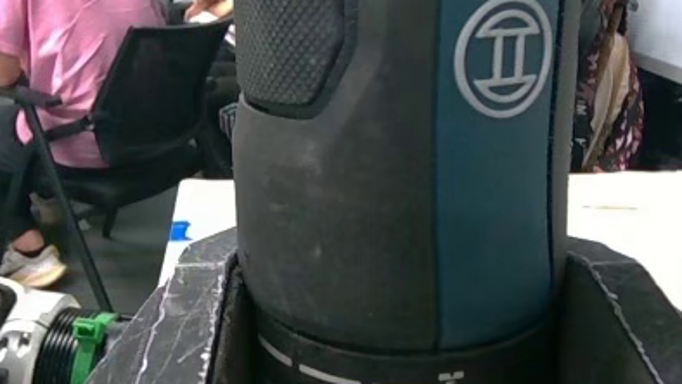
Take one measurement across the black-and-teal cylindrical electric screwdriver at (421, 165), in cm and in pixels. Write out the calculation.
True span ~ 3.5 cm
Edges: (236, 165), (566, 165)
Apparent span = 566 - 236 = 330 px
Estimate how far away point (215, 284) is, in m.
0.073
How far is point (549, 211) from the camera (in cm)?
7.2
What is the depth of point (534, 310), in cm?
7.4
